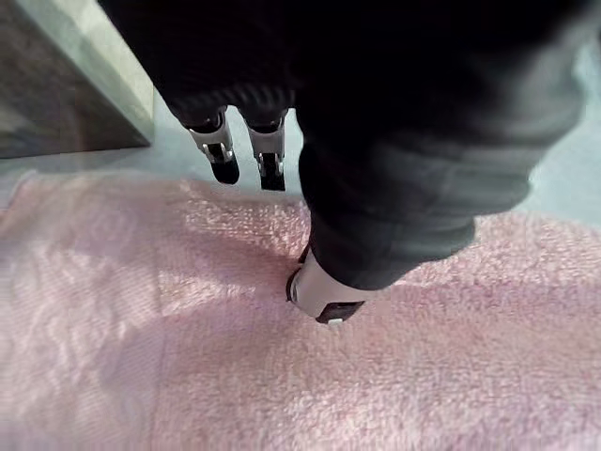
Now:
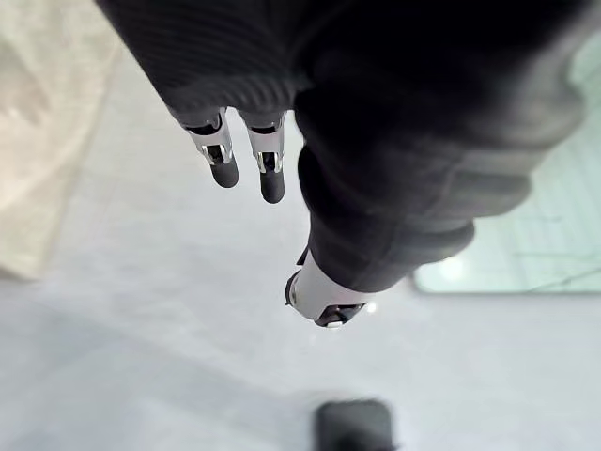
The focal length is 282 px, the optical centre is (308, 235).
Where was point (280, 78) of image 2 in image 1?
on the gripper
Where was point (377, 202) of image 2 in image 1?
on the gripper
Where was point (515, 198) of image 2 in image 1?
on the gripper
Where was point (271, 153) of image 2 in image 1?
on the gripper
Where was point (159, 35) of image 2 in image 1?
on the gripper
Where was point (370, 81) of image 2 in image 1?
on the gripper
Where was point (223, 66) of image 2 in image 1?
on the gripper
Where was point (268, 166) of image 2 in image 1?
on the gripper
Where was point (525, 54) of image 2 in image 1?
on the gripper
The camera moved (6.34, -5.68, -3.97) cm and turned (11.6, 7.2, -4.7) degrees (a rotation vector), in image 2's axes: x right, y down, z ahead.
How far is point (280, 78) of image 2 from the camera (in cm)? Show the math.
Match in image 1: it moves with the camera, so can't triangulate
Estimated depth ≈ 6.7 cm
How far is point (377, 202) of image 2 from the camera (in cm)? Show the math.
Match in image 1: it moves with the camera, so can't triangulate
Estimated depth ≈ 6.1 cm
